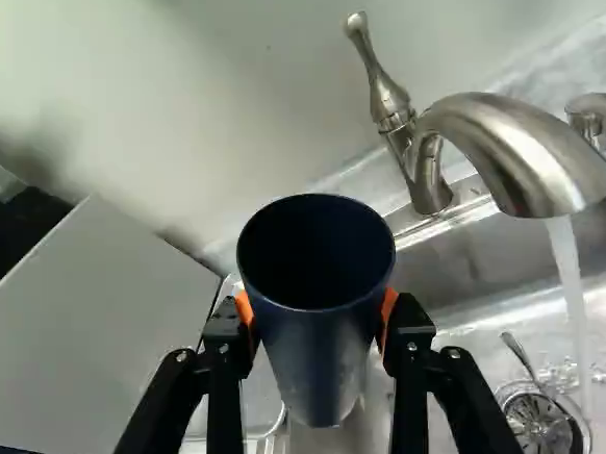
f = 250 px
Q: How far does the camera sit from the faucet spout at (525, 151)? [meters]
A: 0.126 m.
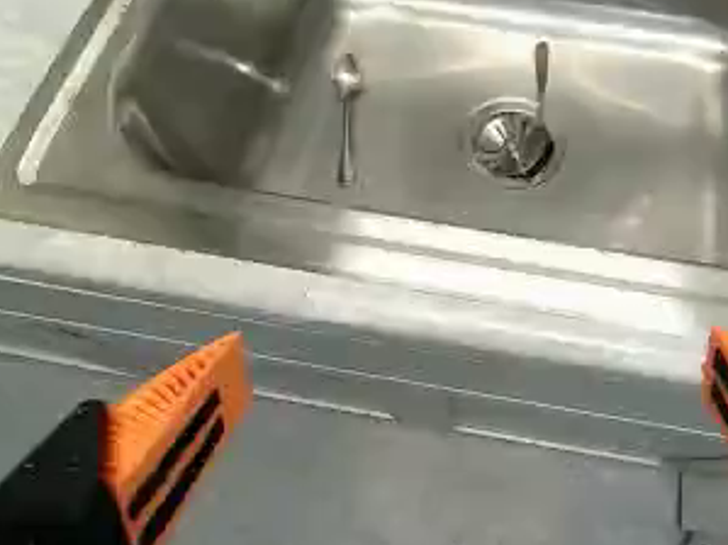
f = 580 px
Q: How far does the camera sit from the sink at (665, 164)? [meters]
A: 0.562 m.
